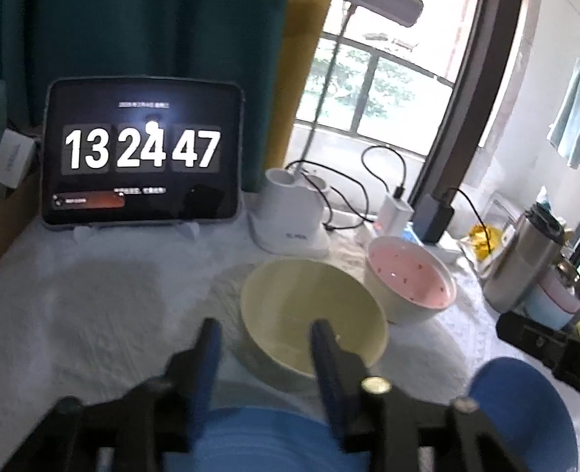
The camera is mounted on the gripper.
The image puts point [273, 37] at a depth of 30 centimeters.
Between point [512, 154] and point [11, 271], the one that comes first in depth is point [11, 271].
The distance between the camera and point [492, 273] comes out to 40 centimeters.
